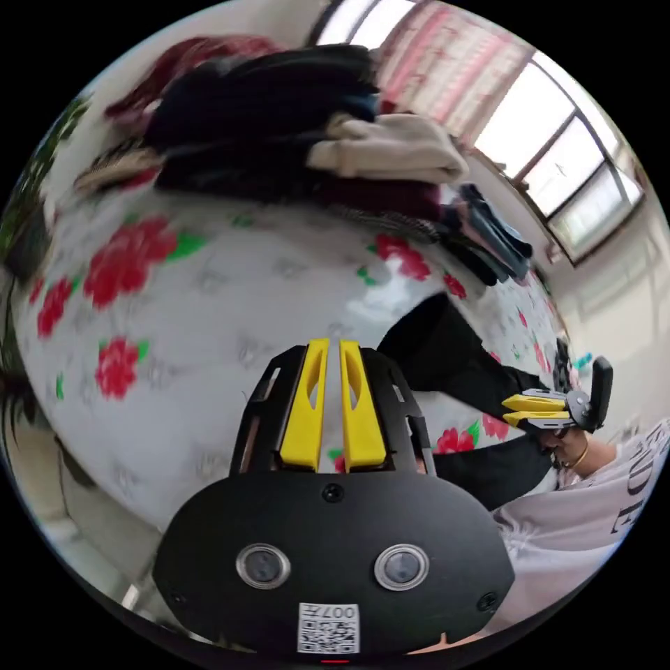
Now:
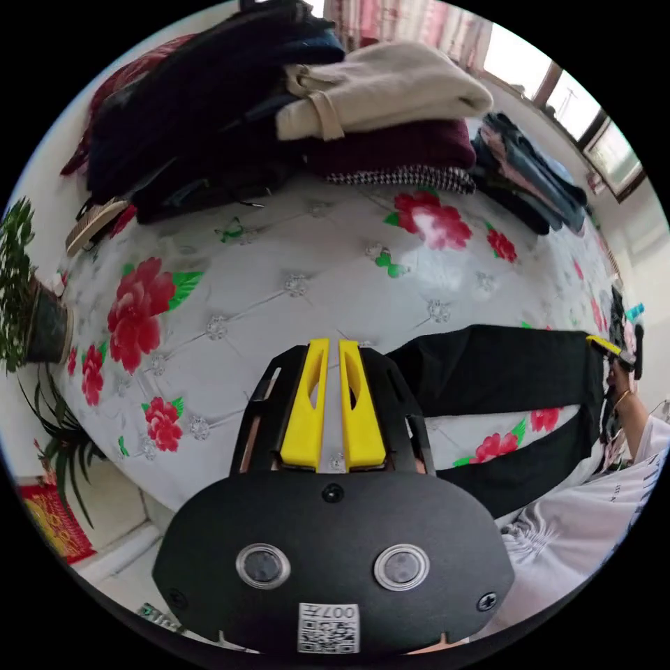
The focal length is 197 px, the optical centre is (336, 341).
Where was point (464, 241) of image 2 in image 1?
[425, 277]
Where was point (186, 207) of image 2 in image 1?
[207, 189]
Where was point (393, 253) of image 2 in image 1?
[370, 271]
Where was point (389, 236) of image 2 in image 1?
[368, 259]
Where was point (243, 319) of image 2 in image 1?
[237, 285]
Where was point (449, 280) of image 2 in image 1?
[410, 300]
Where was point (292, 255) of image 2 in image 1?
[291, 250]
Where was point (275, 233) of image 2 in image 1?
[280, 232]
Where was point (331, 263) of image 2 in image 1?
[322, 265]
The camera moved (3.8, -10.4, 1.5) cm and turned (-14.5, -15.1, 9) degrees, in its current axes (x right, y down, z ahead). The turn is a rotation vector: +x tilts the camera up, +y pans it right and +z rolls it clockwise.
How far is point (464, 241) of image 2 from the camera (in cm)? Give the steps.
Match in image 1: (425, 277)
Lens distortion: too large to triangulate
Depth by eye ≈ 30.3 cm
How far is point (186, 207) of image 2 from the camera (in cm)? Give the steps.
Match in image 1: (207, 189)
Lens distortion: too large to triangulate
Depth by eye ≈ 27.9 cm
